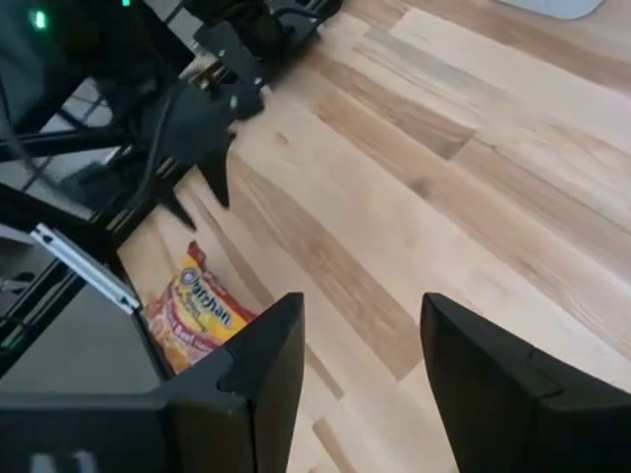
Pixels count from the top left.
Please identify which of the packet @ (195, 315) and point (316, 29) is nearest the camera.
=> The packet @ (195, 315), it seems.
Is point (226, 247) at less than 27 centimeters from the camera?
=> No
Give the depth of point (446, 65) relative to the camera.
=> It's about 45.6 centimeters away.
I need to know: is point (472, 19) over 100 centimeters from the camera?
=> No
Point (505, 120) is how far from the camera?
=> Approximately 40.0 centimeters.
Compare the depth of point (455, 227) and point (93, 201). Which is farther?
=> The farther one is point (455, 227).
